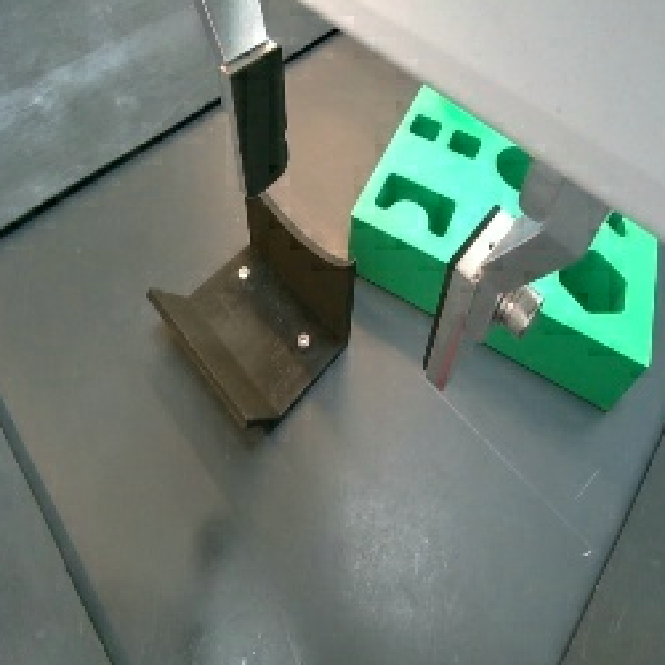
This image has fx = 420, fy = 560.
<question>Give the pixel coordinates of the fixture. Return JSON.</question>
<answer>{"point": [262, 328]}</answer>
